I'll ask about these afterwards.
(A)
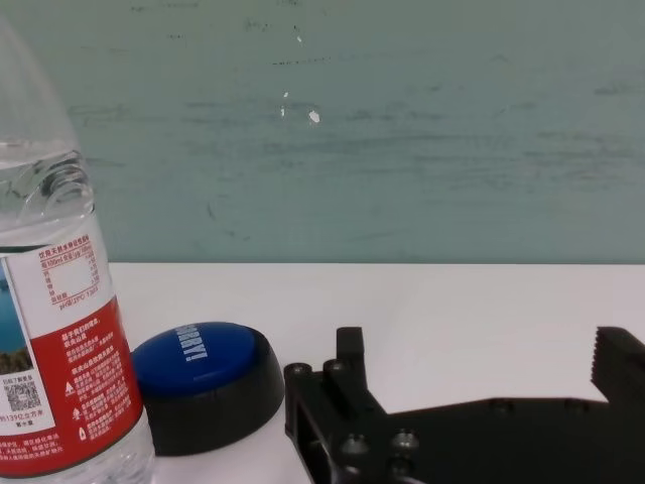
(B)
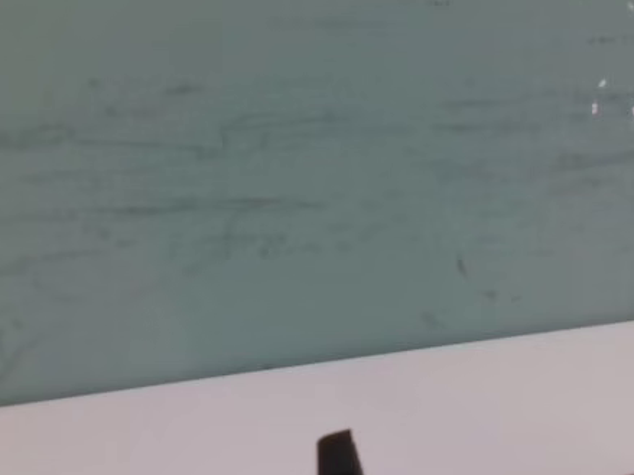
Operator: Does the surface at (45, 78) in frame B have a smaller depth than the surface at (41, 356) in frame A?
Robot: No.
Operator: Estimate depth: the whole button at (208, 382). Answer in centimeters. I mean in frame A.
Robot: 28.8
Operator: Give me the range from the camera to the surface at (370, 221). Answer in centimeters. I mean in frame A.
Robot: 50.0
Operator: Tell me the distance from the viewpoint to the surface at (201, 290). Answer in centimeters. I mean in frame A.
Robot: 49.1
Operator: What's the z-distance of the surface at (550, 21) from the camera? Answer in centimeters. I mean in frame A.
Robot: 41.5
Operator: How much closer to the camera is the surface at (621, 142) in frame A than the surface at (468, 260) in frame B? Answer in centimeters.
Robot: 6.6
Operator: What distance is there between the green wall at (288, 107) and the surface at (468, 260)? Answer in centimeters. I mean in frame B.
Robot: 13.6
